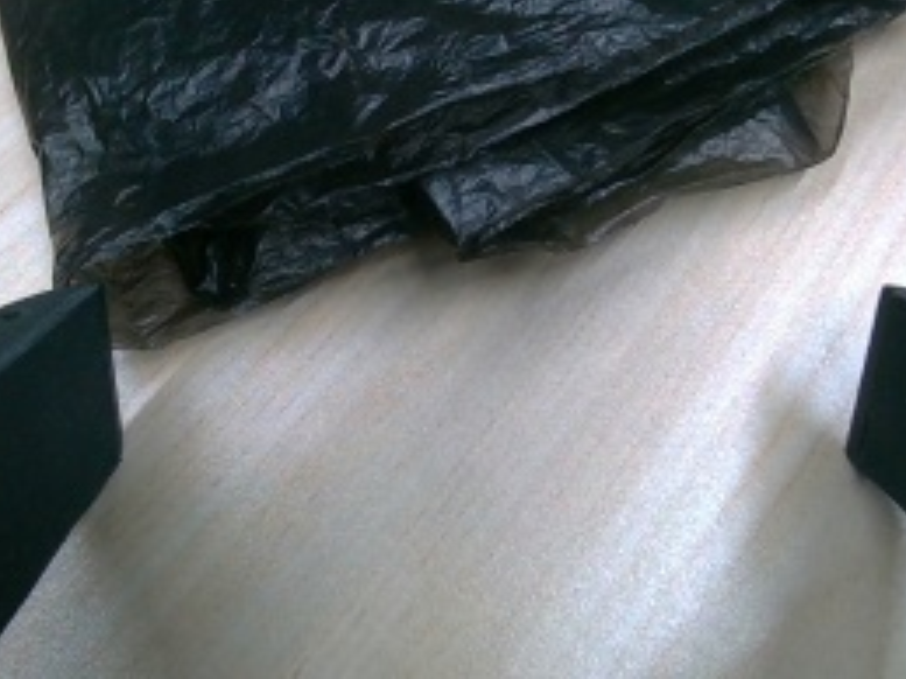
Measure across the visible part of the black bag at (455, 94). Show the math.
Physical size ≈ 12.3 cm
Edge pixels: (19, 94), (848, 94)
Apparent size = 848 - 19 = 829 px
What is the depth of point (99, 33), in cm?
10.5
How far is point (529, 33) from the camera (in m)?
0.096
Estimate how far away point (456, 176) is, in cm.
9.4
